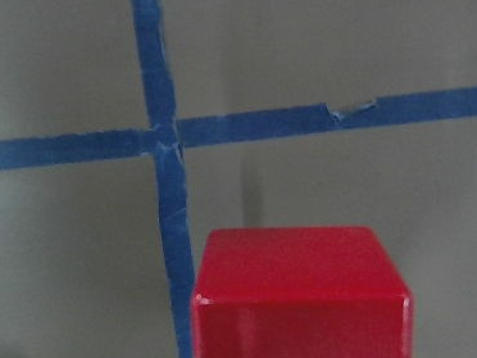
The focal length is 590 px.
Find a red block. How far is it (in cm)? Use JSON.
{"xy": [303, 309], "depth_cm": 13.7}
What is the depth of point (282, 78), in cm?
19.5
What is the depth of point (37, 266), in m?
0.21
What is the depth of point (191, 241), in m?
0.21
